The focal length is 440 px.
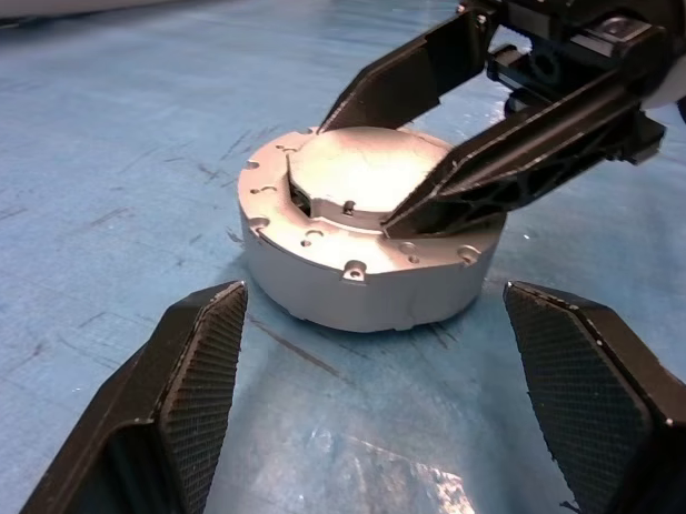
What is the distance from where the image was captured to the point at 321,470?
0.11 meters

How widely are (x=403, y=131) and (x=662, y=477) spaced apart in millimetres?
132

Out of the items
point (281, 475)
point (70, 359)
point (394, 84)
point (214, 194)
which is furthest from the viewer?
point (214, 194)

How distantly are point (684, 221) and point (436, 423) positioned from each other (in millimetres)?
184

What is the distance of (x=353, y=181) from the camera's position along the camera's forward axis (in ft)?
0.46

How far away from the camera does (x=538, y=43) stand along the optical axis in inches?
5.66

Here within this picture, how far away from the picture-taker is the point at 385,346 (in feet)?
0.47

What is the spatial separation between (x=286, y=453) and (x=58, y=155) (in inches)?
8.58

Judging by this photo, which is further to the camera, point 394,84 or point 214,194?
point 214,194

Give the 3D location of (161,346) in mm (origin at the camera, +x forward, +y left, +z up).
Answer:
(70, 30, -15)

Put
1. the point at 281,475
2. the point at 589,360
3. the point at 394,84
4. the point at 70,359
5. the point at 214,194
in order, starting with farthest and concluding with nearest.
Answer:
the point at 214,194 > the point at 394,84 > the point at 70,359 > the point at 281,475 > the point at 589,360

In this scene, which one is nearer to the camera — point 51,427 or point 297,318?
point 51,427

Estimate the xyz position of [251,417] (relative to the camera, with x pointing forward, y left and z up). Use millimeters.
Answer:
(120, 25, -45)

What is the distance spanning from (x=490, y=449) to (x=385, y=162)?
9.4 centimetres

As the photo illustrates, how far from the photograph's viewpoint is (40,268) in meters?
0.16

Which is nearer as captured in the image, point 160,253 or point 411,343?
point 411,343

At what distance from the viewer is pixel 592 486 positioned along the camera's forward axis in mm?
71

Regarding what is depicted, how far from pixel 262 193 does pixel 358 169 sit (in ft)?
0.11

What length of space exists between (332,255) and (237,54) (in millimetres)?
365

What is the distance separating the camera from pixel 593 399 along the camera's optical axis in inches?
2.82

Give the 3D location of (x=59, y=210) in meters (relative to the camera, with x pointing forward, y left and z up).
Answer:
(0.196, 0.130, 0.021)

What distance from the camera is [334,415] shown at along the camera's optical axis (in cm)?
12.2

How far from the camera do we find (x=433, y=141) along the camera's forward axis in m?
0.16
